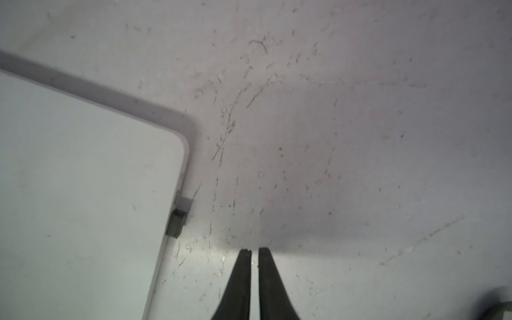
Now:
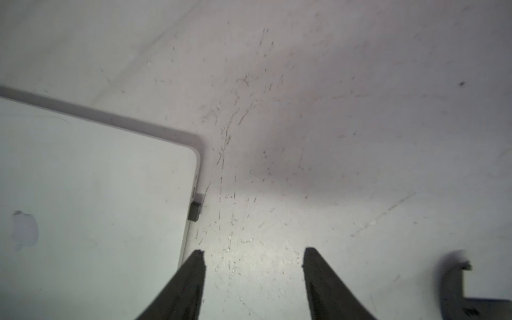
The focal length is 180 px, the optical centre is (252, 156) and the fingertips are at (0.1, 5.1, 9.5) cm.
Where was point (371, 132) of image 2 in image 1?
[423, 135]
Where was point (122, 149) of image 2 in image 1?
[68, 125]
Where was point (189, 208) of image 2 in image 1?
[168, 219]
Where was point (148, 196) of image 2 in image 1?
[108, 199]
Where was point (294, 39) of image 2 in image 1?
out of view
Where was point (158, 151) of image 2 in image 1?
[126, 133]
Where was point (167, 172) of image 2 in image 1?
[139, 167]
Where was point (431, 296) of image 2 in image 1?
out of view
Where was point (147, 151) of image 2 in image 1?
[109, 132]
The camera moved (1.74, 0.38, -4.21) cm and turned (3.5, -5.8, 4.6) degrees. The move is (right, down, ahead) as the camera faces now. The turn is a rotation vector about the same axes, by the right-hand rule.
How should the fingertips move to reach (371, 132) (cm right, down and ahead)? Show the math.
Same point in image 1: (423, 135)
Lens distortion: small
With the camera's turn undone = (423, 135) rotated by (-3.5, 5.8, -4.6) degrees = (458, 129)
Shift in x = 458 - 371 = 87 px
Pixels from centre = 458 - 252 = 206 px
Depth = (focal length × move right - pixels from centre × move ahead) / shift = (180 × 1.74 - 206 × (-4.21)) / 87 = (313.2 - (-867.26)) / 87 = 1180.46 / 87 = 13.6 cm
Right of the camera = (x - centre x) × depth / focal length = (371 - 252) × 13.6 / 180 = 9.0 cm
Down from the camera = (y - centre y) × depth / focal length = (132 - 156) × 13.6 / 180 = -1.8 cm
Offset = (right, down, depth) - fingertips = (9.0, -1.8, 13.6) - (0.1, 5.1, 9.5) = (8.9, -6.9, 4.1) cm
Between the fingers? no
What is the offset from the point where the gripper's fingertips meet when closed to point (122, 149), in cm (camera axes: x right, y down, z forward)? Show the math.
Same point in image 1: (68, 125)
Lens distortion: small
With the camera's turn undone = (68, 125) rotated by (-3.5, 5.8, -4.6) degrees = (102, 151)
Shift in x = 102 - 122 = -20 px
Pixels from centre = 102 - 252 = -150 px
Depth = (focal length × move right - pixels from centre × move ahead) / shift = (180 × 1.74 - (-150) × (-4.21)) / (-20) = (313.2 - 631.5) / (-20) = -318.3 / (-20) = 15.9 cm
Right of the camera = (x - centre x) × depth / focal length = (122 - 252) × 15.9 / 180 = -11.5 cm
Down from the camera = (y - centre y) × depth / focal length = (149 - 156) × 15.9 / 180 = -0.6 cm
Offset = (right, down, depth) - fingertips = (-11.5, -0.6, 15.9) - (0.1, 5.1, 9.5) = (-11.6, -5.7, 6.4) cm
Between the fingers? no
